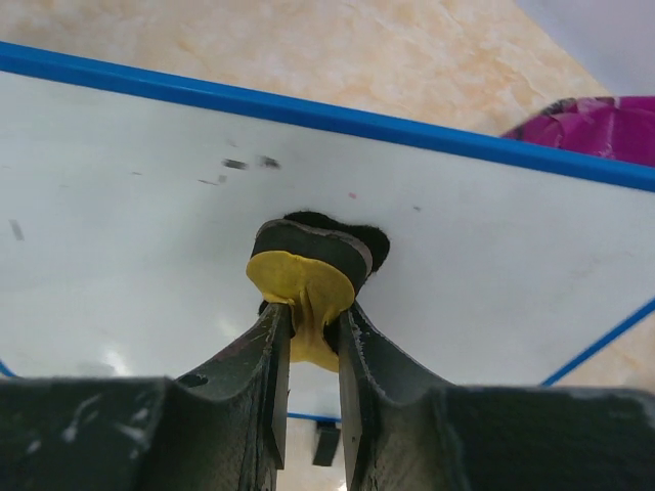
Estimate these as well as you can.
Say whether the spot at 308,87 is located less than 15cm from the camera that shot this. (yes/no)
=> no
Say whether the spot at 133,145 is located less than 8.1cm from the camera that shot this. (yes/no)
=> no
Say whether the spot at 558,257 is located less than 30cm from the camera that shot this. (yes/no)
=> yes
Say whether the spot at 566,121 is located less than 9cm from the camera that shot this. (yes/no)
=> no
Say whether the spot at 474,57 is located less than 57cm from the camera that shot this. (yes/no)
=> yes
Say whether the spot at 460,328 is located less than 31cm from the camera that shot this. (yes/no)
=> yes
